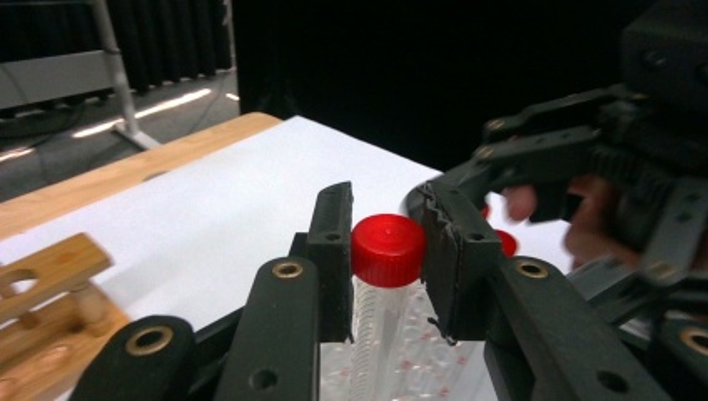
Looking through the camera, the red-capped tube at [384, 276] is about 0.088 m away.
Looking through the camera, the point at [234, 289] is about 0.319 m away.
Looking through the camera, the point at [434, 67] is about 1.012 m away.
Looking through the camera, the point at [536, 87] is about 0.846 m away.
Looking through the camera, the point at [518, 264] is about 0.070 m away.
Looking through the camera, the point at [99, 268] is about 0.223 m away.
